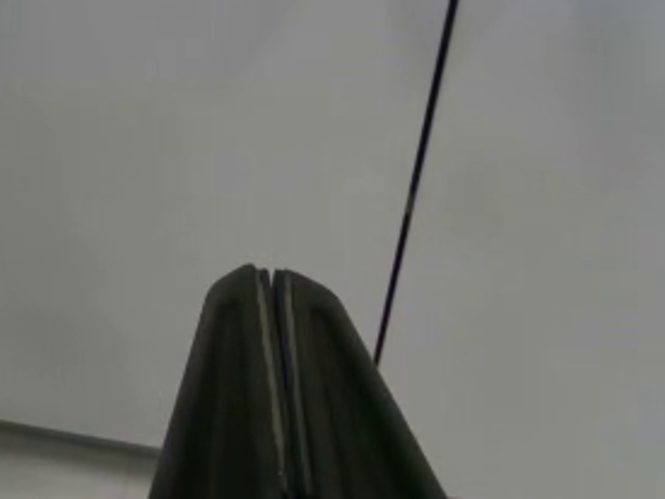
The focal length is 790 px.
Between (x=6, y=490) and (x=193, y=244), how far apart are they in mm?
415

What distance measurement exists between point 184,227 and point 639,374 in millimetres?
343

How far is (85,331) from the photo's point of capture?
0.588 meters

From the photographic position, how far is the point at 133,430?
679mm

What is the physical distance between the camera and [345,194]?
47.9 cm

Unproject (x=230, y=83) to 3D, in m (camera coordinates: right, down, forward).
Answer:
(-0.057, -0.090, 0.431)

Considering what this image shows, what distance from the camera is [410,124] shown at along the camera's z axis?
0.443 m

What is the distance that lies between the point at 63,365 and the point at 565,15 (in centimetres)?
44.5

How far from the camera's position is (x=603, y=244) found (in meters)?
0.511

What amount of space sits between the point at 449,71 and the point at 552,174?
0.095 meters

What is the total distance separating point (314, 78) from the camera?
42.7cm

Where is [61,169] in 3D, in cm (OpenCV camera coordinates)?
(-16.9, -5.0, 47.6)

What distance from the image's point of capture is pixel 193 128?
1.480ft

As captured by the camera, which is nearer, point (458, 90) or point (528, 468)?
point (458, 90)

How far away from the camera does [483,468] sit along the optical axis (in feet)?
2.271

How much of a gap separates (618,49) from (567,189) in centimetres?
9.0

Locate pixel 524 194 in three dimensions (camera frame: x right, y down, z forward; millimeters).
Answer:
(110, -31, 487)

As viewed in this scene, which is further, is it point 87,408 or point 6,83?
point 87,408

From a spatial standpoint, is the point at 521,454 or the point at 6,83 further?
the point at 521,454

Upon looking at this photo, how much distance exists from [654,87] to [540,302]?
0.169 metres

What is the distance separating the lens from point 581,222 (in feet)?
1.637
